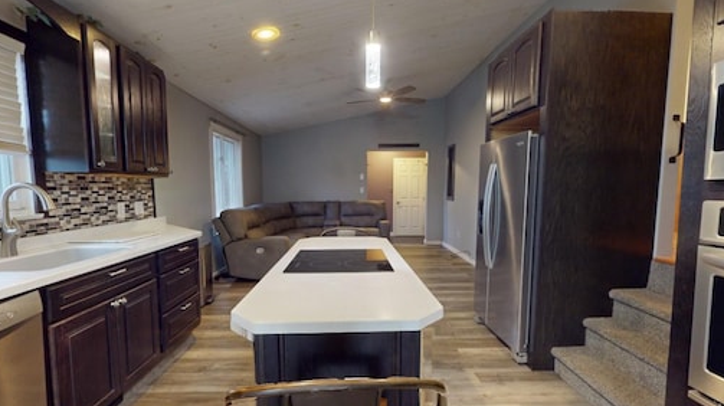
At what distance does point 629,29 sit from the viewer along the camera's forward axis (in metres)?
2.34

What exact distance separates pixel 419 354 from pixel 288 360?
1.42 feet

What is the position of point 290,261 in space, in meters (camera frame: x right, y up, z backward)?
(-0.37, -0.30, -1.84)

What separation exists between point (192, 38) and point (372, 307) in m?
2.64

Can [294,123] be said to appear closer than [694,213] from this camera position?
No

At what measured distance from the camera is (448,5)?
3.30m

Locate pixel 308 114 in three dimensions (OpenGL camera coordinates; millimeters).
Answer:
(-934, 1530, -6325)

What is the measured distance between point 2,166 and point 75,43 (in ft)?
2.65

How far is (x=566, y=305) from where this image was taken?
2.45 metres

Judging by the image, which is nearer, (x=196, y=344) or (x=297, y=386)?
(x=297, y=386)

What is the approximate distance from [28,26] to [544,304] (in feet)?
11.9

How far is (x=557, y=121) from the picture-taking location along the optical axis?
7.76 ft

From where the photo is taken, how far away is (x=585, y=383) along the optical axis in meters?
2.10

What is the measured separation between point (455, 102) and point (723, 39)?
5709 mm

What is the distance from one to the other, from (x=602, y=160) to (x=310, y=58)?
2758 mm

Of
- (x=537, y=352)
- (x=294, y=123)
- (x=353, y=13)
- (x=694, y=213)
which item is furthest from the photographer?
(x=294, y=123)

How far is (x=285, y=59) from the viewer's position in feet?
11.8

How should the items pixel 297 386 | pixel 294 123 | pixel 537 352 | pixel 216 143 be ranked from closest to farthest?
pixel 297 386
pixel 537 352
pixel 216 143
pixel 294 123

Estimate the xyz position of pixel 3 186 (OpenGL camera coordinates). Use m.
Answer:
(-2.03, 0.09, -2.01)

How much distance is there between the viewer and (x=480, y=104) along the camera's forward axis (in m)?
5.38

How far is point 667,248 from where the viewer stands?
94.8 inches

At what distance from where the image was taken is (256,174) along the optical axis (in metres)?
7.07

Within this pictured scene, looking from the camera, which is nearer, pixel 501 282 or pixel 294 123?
pixel 501 282
